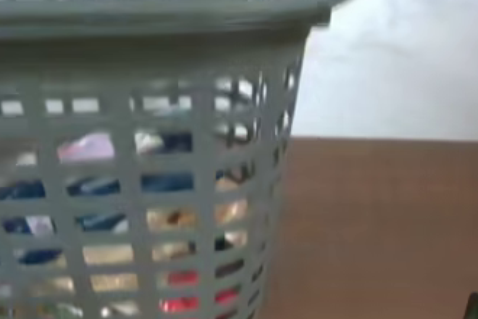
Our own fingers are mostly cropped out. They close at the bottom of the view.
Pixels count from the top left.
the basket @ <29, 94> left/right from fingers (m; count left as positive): 0.077
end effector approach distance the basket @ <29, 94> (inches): 4.2
